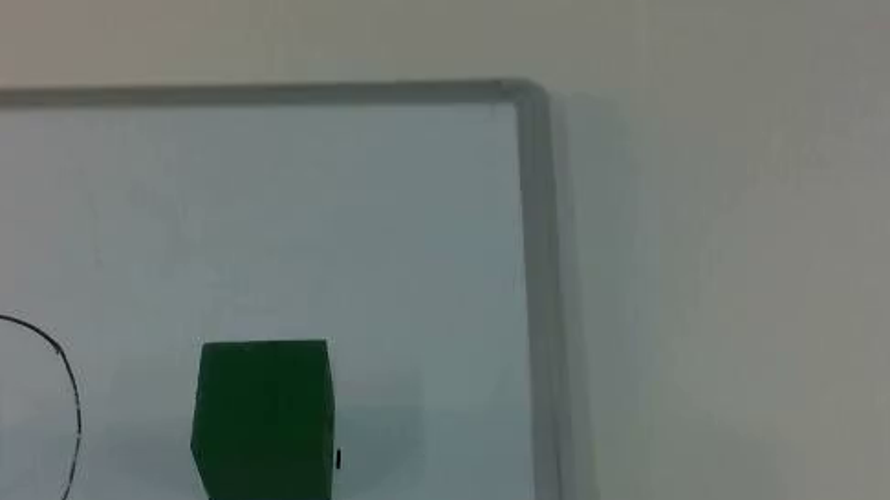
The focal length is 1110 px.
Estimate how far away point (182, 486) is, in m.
0.458
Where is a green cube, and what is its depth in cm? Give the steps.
Pixel: (264, 420)
Opposite edges: (192, 425), (333, 421)
Size in pixels = √((333 - 192)² + (425 - 421)²) = 141 px
True size ≈ 5.2 cm
Depth = focal length · true size / size in pixels = 1110 · 5.2 / 141 = 40.9 cm
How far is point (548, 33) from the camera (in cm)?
59.7
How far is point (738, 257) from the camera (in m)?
0.508
